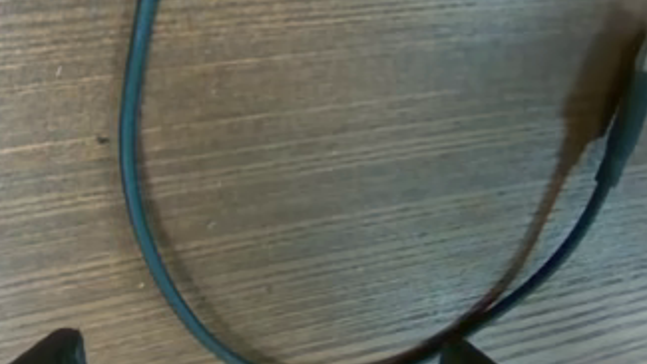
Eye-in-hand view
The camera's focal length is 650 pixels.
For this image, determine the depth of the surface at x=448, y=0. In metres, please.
0.176 m.
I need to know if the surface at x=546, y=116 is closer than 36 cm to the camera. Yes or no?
Yes.
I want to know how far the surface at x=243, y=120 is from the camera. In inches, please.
6.6 in.
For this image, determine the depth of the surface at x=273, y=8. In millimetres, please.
159 mm.
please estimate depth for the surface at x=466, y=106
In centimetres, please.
19.0 cm.
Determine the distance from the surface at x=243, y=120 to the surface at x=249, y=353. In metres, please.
0.073 m.
